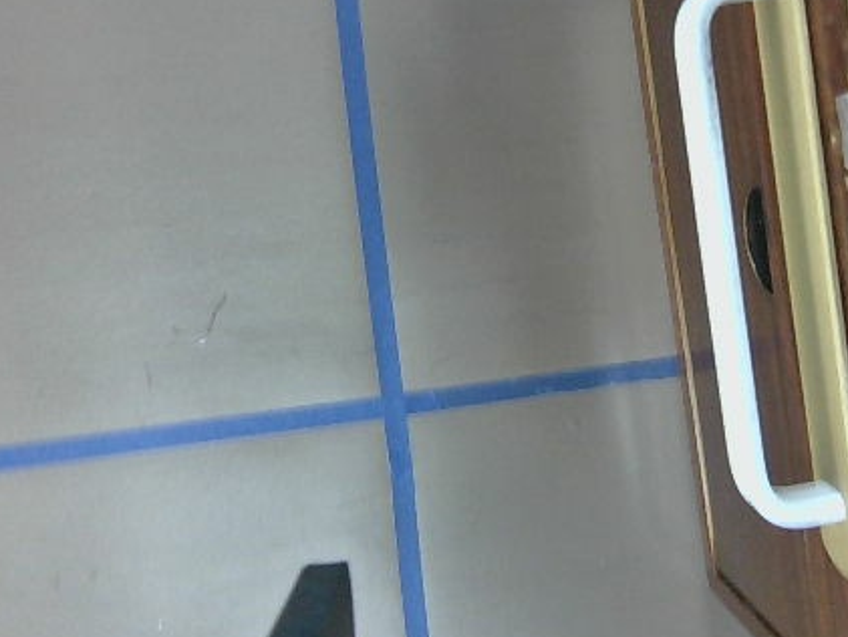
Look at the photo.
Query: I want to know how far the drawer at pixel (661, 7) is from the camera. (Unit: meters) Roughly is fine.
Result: 0.39 meters
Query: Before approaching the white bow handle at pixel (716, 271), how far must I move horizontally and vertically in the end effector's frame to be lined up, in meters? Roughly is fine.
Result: right 0.04 meters; up 0.04 meters
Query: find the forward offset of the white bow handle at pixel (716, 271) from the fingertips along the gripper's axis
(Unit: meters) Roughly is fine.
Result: 0.13 meters
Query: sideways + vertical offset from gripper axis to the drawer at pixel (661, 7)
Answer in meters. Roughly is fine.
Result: right 0.04 meters; up 0.13 meters
